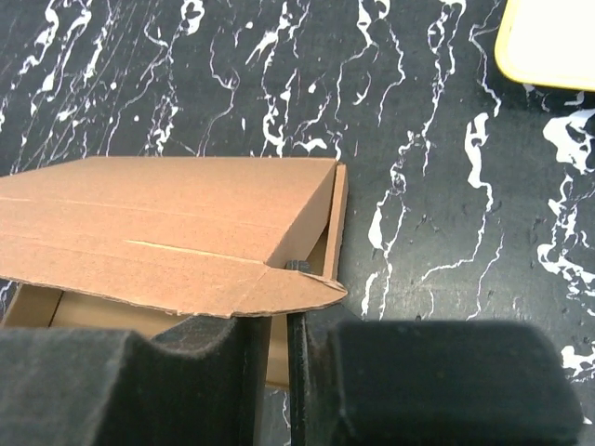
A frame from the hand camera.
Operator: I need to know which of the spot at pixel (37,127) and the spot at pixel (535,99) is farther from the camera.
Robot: the spot at pixel (37,127)
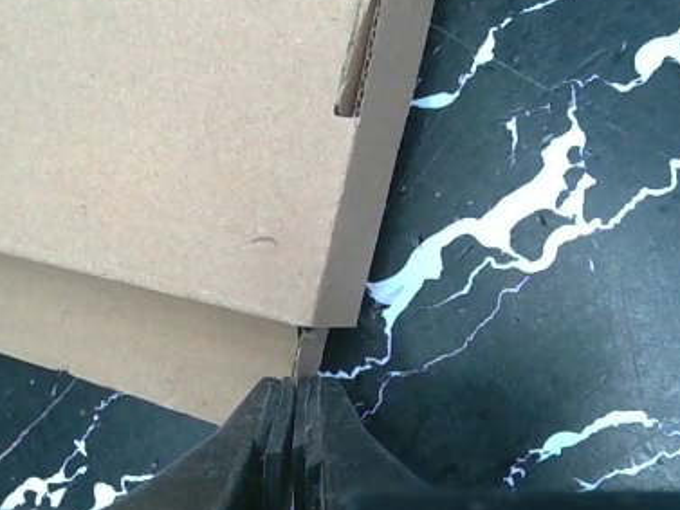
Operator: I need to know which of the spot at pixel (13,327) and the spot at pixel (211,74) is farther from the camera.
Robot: the spot at pixel (13,327)
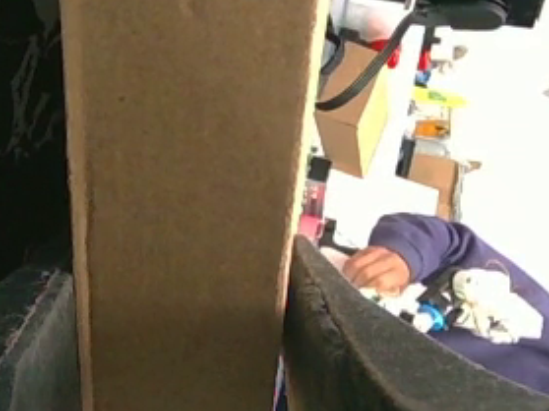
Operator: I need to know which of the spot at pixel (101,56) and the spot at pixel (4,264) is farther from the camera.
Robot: the spot at pixel (4,264)
